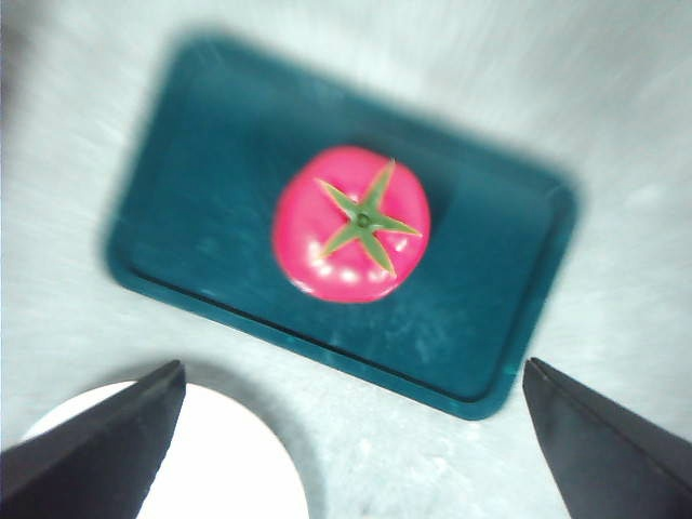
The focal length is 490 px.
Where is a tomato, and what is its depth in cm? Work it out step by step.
Position in the image: (351, 218)
Edges: (280, 200), (421, 254)
Apparent span = sqrt((421 - 280)^2 + (254 - 200)^2) = 151 px
Actual span: about 7.7 cm
Depth = focal length * actual span / apparent span = 490 * 7.7 / 151 = 25.0 cm
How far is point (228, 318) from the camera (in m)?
0.298
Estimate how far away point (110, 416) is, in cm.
9.3
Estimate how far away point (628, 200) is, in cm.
30.7
